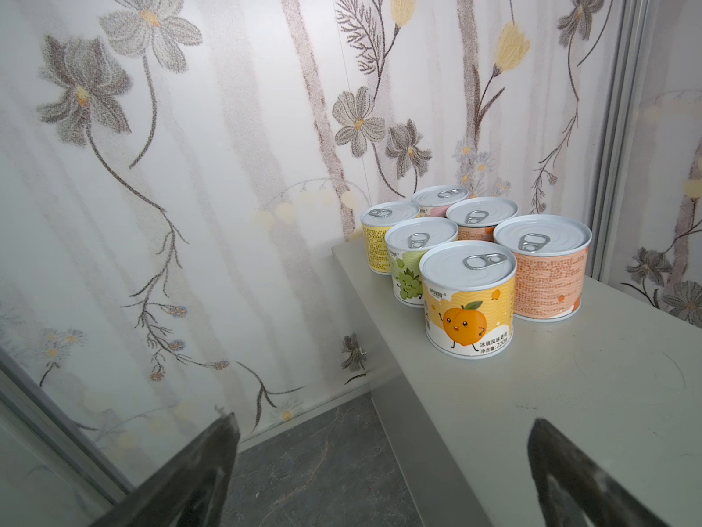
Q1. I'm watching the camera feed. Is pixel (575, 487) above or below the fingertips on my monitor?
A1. Below

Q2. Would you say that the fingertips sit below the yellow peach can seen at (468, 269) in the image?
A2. Yes

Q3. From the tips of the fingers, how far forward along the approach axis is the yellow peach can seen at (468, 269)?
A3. ~14.1 centimeters

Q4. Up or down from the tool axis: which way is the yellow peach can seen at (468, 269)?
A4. Down

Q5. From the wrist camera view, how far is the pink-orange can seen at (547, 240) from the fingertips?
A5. ~21.7 centimeters

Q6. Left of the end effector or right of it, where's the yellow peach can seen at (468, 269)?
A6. Right

